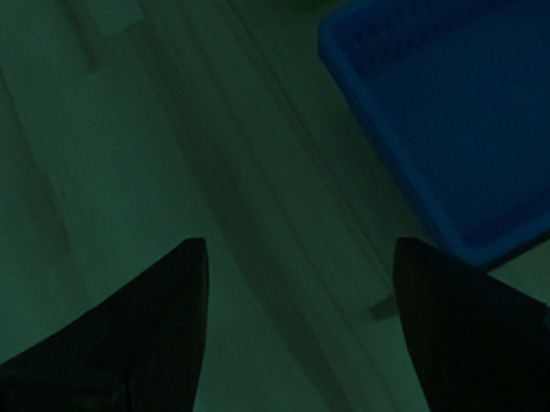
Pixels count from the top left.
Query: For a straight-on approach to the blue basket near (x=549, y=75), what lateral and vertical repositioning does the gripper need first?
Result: Translate 132 mm right and 2 mm up.
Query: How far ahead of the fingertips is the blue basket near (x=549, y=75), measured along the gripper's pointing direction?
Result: Approximately 172 mm.
